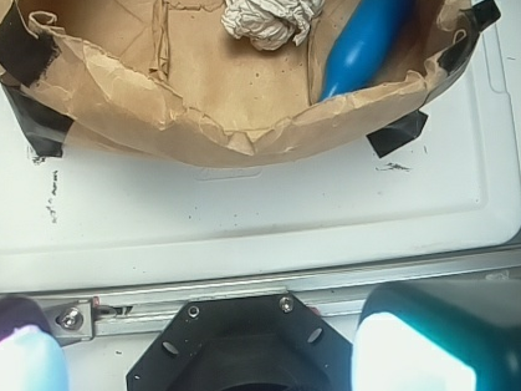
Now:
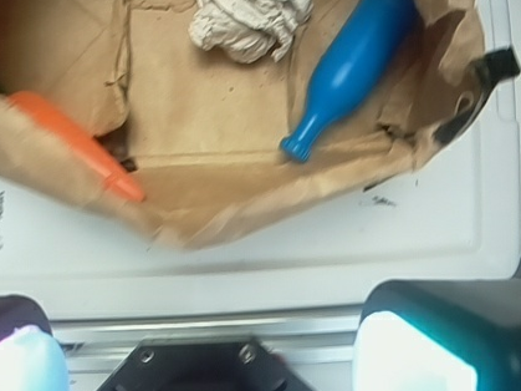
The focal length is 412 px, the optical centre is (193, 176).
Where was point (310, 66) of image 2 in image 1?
[325, 51]
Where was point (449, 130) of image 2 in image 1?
[450, 57]
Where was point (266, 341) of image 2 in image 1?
[301, 296]
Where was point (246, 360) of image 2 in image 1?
[286, 310]
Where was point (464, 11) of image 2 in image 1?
out of view
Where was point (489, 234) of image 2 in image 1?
[493, 193]
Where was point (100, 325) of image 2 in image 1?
[147, 289]
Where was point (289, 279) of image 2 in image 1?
[318, 239]
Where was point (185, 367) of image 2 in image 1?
[229, 322]
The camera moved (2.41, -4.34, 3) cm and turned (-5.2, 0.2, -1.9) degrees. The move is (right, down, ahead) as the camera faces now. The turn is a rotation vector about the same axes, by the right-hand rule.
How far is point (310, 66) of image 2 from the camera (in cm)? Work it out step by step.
Match in image 1: (325, 51)
Lens distortion: small
Corrected for the turn = (325, 51) rotated by (5.2, -0.2, 1.9) degrees = (332, 14)
Parallax in y = 14 − 66 = -52 px
Pixels from centre = 14 − 176 = -162 px
Depth = (focal length × move down − pixels from centre × move ahead) ÷ parallax = (412 × (-4.34) − (-162) × 3) ÷ (-52) = (-1788.08 − (-486)) ÷ (-52) = -1302.08 ÷ (-52) = 25.0 cm
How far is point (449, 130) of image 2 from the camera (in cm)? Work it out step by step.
Match in image 1: (450, 57)
Lens distortion: too large to triangulate
Estimated depth ≈ 12.3 cm
